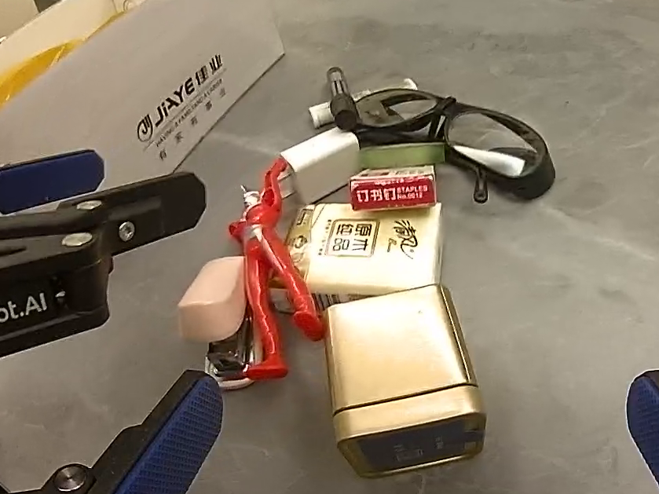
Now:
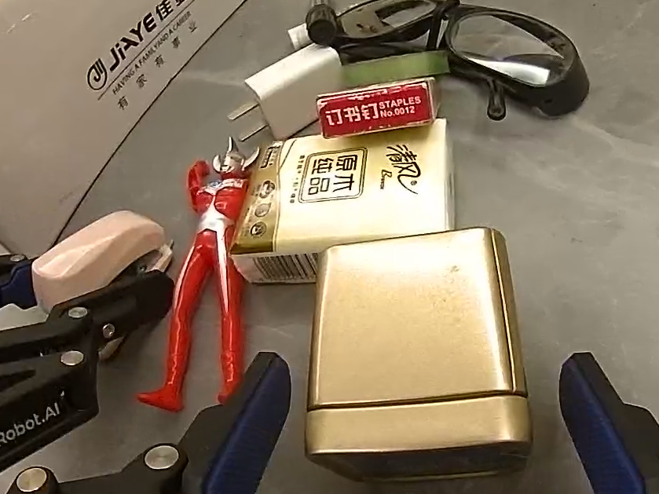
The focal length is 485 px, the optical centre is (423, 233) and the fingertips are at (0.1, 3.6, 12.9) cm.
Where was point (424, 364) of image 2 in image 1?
[408, 375]
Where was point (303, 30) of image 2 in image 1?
[324, 110]
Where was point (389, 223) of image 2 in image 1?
[391, 279]
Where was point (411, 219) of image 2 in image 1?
[408, 277]
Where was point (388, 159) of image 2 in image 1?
[394, 230]
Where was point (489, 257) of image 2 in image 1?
[442, 305]
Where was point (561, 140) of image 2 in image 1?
[529, 220]
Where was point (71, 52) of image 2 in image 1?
[121, 106]
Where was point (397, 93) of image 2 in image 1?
[410, 182]
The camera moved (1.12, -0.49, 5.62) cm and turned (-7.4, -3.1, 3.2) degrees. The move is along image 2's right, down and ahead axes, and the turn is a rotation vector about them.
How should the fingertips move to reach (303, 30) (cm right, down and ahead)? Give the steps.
Match in image 1: (324, 110)
Lens distortion: too large to triangulate
Estimated depth ≈ 26.5 cm
Right of the camera ≈ -7.2 cm
Down from the camera ≈ -12.1 cm
Offset = (right, down, depth) - fingertips = (-7.2, -12.1, 26.5) - (0.1, 3.6, 12.9) = (-7.3, -15.7, 13.6) cm
Between the fingers? no
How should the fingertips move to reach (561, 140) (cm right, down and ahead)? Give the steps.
Match in image 1: (529, 220)
Lens distortion: small
Without the rotation = (529, 220) rotated by (7.4, 3.1, -3.2) degrees = (556, 149)
Parallax in y = 149 - 140 = 9 px, too small to triangulate
Estimated depth ≈ 19.2 cm
Right of the camera ≈ 5.7 cm
Down from the camera ≈ -3.8 cm
Offset = (right, down, depth) - fingertips = (5.7, -3.8, 19.2) - (0.1, 3.6, 12.9) = (5.6, -7.4, 6.3) cm
Between the fingers? no
